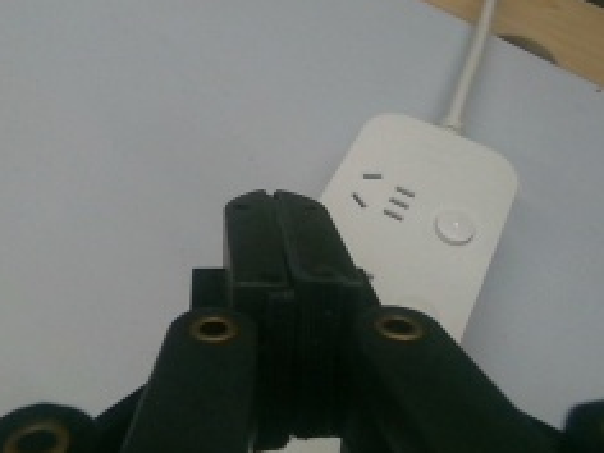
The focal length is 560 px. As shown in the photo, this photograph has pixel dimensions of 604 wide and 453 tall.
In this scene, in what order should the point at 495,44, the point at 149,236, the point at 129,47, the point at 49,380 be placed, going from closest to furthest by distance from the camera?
1. the point at 49,380
2. the point at 149,236
3. the point at 129,47
4. the point at 495,44

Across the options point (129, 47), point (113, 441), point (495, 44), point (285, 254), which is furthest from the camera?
point (495, 44)

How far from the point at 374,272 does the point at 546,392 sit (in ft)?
0.270

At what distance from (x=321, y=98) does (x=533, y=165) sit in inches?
4.16

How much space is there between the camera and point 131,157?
26.0 cm

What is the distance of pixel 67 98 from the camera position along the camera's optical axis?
274 millimetres

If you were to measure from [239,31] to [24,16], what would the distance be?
0.422 feet

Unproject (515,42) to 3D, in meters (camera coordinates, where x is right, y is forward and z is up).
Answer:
(0.123, 0.346, 0.109)

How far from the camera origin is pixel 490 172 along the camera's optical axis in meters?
0.237

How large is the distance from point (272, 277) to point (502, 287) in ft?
0.627

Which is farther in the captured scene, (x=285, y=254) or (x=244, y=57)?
(x=244, y=57)

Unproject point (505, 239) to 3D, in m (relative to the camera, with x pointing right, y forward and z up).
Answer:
(0.087, 0.261, -0.005)

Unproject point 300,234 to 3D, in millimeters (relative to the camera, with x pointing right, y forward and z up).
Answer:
(-1, 91, -1)

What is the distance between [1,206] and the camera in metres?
0.237

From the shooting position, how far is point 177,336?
69 mm

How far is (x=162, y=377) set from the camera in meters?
0.062

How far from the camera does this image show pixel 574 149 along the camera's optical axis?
0.953ft

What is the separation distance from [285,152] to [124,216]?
3.29 inches

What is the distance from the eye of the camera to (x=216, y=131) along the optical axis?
0.274 m

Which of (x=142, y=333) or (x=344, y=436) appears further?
(x=142, y=333)

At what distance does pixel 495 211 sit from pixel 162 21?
20.8cm

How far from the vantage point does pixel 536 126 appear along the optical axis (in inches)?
11.63

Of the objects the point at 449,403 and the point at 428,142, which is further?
the point at 428,142
